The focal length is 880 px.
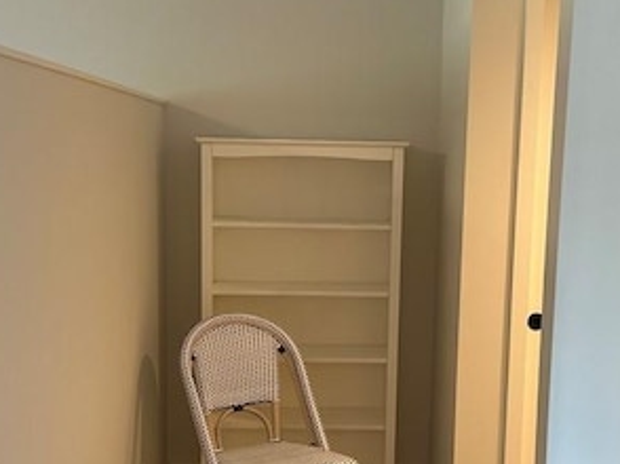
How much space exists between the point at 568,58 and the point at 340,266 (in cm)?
239

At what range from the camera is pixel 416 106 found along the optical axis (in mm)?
3690

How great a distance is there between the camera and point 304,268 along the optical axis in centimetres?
373

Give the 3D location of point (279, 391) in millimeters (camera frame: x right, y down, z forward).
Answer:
(-119, 629, 3431)

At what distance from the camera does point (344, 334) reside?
3.75 meters

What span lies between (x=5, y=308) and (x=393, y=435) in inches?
80.5

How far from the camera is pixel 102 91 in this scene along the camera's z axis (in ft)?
8.52

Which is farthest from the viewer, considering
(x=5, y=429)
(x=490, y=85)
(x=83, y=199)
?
(x=490, y=85)

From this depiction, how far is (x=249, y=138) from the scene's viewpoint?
3689mm

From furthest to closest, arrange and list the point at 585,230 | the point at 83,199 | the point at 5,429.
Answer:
the point at 83,199
the point at 5,429
the point at 585,230

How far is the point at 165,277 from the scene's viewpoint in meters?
3.71

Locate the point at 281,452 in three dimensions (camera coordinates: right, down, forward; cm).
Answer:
(-10, 77, 302)

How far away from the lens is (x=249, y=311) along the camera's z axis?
3688mm

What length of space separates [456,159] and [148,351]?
1352 millimetres

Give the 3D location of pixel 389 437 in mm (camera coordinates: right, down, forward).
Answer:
(317, 824, 3455)

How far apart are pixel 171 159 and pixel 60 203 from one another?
1563 mm

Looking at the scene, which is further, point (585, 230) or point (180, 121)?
point (180, 121)

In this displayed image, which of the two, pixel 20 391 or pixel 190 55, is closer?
pixel 20 391

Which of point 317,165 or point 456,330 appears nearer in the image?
point 456,330

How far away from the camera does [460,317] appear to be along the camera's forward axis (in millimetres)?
2979

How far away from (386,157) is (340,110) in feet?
1.22

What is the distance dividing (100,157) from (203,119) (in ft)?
3.86

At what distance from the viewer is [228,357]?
3.25 meters
